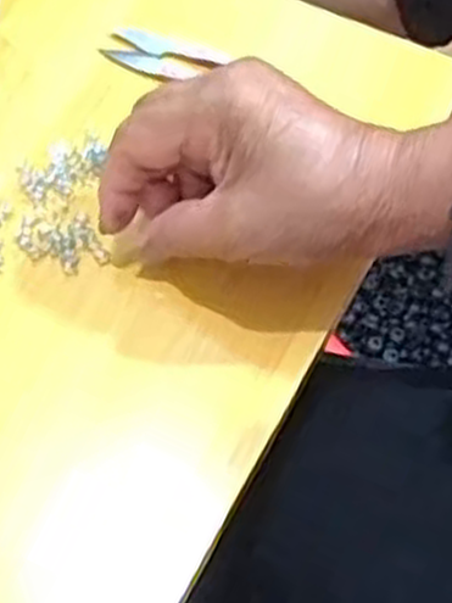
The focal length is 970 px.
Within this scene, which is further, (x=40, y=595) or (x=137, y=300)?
(x=137, y=300)

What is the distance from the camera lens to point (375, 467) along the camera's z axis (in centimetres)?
41.0

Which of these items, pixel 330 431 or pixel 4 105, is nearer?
pixel 330 431

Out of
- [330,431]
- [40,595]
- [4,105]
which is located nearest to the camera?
[40,595]

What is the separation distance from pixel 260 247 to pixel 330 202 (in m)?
0.033

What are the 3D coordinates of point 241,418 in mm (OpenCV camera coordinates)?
(7, 49, 402)

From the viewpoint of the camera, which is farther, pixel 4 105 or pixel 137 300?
pixel 4 105

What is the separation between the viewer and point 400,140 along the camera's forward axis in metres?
0.381

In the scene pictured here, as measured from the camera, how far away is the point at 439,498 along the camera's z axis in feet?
1.316

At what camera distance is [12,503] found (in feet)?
1.266

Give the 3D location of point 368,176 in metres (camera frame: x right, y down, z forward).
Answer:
(0.054, -0.047, 0.375)

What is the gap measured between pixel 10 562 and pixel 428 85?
30.1 cm

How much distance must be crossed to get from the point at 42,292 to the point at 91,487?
90mm

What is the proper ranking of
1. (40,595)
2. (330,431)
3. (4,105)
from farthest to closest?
(4,105)
(330,431)
(40,595)

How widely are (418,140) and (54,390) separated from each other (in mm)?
177

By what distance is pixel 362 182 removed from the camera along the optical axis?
1.232 ft

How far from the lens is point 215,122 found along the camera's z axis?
378 millimetres

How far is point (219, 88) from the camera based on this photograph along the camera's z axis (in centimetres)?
37.3

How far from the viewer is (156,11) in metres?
0.503

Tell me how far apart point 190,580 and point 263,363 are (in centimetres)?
9.5

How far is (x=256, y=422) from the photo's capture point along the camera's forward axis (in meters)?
0.401

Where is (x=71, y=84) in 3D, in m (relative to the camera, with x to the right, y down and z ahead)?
(-0.075, -0.104, 0.481)

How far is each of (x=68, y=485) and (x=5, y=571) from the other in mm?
43
